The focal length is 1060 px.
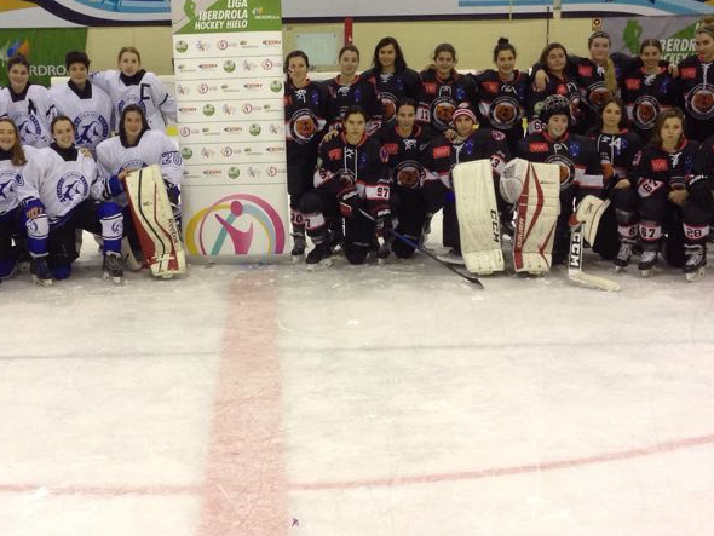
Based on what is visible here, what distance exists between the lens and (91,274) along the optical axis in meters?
5.97

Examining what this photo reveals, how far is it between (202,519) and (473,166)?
341cm

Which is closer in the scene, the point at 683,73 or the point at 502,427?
the point at 502,427

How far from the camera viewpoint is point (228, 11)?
5.88 m

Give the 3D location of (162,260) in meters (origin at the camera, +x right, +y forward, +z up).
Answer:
(-1.08, 5.82, 0.04)

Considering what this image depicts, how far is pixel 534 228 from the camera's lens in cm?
576

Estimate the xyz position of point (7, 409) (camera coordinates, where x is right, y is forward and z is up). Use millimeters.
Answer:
(-1248, 3747, -507)

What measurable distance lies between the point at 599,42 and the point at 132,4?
8.47 metres

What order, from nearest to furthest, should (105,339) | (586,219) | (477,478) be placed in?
(477,478), (105,339), (586,219)

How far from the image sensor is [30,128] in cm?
586

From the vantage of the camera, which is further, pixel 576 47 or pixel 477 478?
pixel 576 47

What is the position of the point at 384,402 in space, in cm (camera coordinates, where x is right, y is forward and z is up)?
(10, 382, -48)

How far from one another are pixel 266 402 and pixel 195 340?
2.97 ft

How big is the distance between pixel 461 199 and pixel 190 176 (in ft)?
5.06

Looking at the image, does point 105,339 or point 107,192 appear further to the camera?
point 107,192

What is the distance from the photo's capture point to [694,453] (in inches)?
132

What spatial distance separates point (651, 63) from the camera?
609 cm

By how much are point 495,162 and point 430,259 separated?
2.32 feet

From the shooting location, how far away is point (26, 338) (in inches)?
183

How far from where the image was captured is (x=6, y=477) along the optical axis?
3.16 meters

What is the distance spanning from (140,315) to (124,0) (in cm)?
897

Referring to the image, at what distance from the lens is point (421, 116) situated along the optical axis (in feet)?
20.4

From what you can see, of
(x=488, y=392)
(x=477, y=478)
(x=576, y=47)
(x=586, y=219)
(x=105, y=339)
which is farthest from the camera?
(x=576, y=47)
